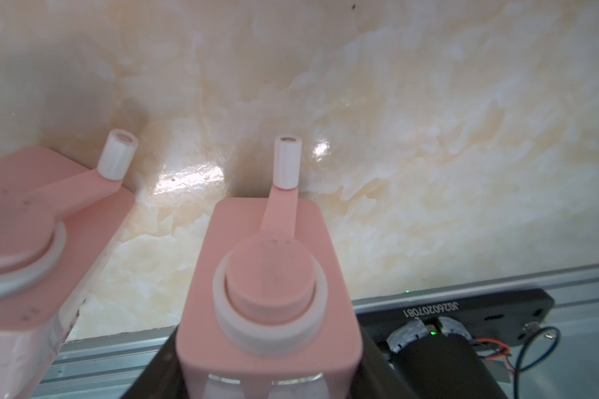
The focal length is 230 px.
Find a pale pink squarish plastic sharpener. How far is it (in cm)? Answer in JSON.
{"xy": [299, 334], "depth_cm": 6.1}
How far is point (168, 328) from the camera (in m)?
0.204
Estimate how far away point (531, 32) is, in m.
0.102
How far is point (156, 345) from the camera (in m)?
0.216
